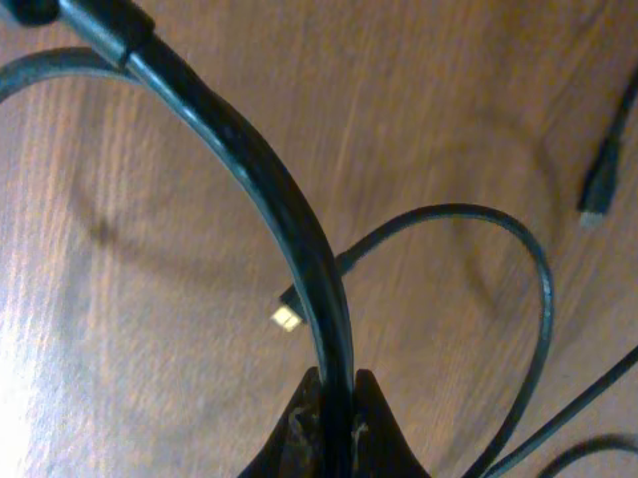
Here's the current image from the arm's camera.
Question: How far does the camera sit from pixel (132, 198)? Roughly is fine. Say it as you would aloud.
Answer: Seven inches

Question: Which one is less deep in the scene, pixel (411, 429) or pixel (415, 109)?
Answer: Pixel (415, 109)

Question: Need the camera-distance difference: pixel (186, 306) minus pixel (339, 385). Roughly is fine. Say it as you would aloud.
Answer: Five inches

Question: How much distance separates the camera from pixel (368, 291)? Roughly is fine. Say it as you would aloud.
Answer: Eight inches

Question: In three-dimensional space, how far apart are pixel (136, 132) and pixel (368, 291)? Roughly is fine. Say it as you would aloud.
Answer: Five inches

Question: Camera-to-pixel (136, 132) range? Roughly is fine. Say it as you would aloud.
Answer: Seven inches

